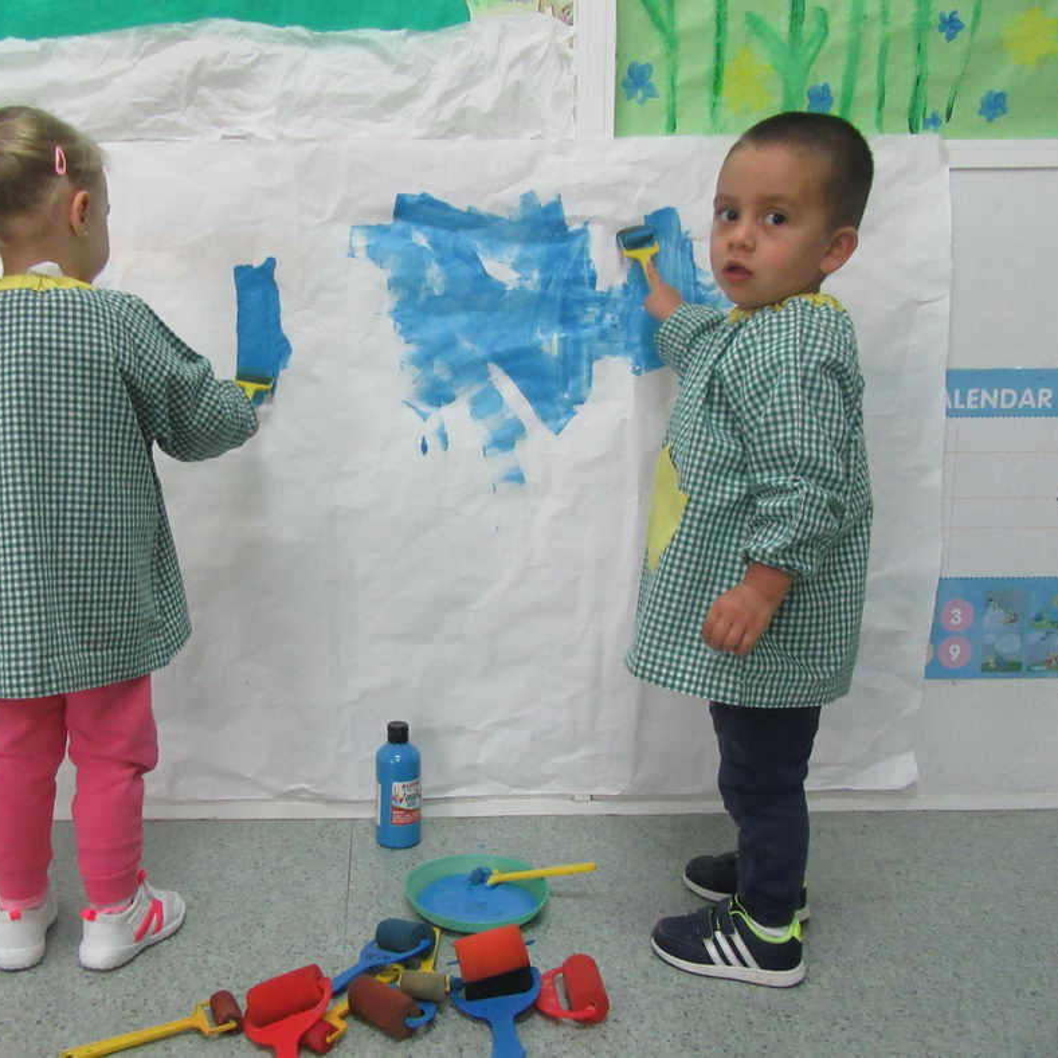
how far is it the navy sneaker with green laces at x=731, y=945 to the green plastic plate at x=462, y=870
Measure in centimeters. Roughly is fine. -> 35 cm
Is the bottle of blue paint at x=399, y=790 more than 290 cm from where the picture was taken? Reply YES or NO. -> NO
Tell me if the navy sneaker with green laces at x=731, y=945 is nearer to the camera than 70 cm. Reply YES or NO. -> NO
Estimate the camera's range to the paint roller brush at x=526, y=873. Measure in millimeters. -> 1712 mm
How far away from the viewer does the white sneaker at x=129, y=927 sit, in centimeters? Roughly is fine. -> 162 cm
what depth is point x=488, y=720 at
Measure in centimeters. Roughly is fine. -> 193 cm
